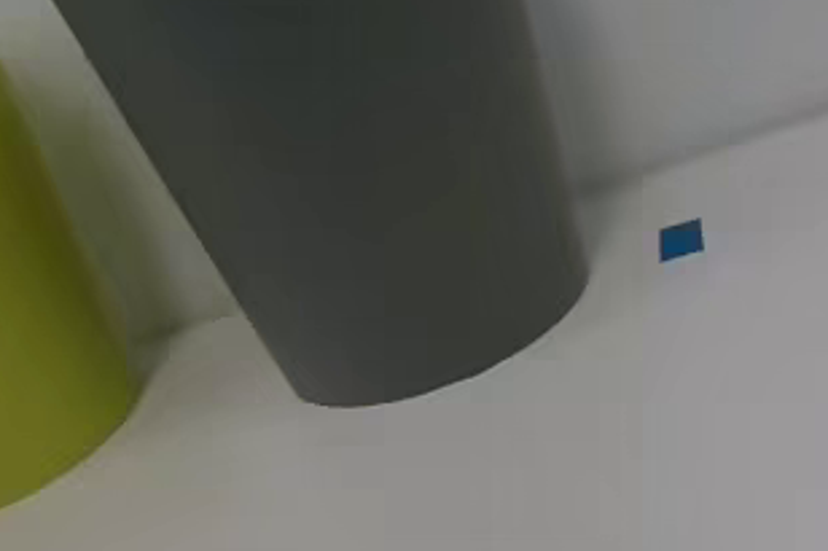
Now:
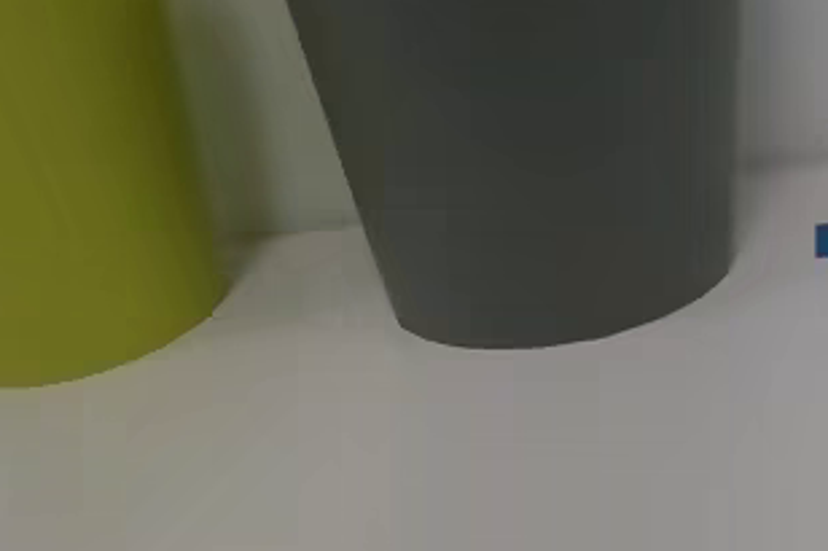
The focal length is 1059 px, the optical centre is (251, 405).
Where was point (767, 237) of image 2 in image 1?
[619, 250]
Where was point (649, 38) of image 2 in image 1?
[455, 98]
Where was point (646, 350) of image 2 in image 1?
[519, 376]
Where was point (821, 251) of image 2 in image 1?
[665, 254]
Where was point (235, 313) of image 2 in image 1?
[151, 411]
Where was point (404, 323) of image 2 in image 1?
[303, 395]
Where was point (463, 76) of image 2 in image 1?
[297, 162]
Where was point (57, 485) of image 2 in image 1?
out of view
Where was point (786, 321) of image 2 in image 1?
[639, 325]
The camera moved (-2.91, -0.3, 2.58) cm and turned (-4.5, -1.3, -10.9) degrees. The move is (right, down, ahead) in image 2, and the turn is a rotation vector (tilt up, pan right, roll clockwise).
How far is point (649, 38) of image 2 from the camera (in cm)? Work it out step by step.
Match in image 1: (455, 98)
Lens distortion: small
Without the rotation = (455, 98) rotated by (4.5, 1.3, 10.9) degrees = (550, 53)
Disparity in x = 550 - 649 = -99 px
Pixels from centre = 550 - 251 = 299 px
Depth = (focal length * move right - pixels from centre * move ahead) / disparity = (1059 * (-2.91) - 299 * 2.58) / (-99) = (-3081.69 - 771.42) / (-99) = -3853.11 / (-99) = 38.9 cm
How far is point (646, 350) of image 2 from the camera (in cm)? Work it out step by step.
Match in image 1: (519, 376)
Lens distortion: small
Without the rotation = (519, 376) rotated by (4.5, 1.3, 10.9) degrees = (554, 347)
Disparity in x = 554 - 646 = -92 px
Pixels from centre = 554 - 251 = 303 px
Depth = (focal length * move right - pixels from centre * move ahead) / disparity = (1059 * (-2.91) - 303 * 2.58) / (-92) = (-3081.69 - 781.74) / (-92) = -3863.43 / (-92) = 42.0 cm
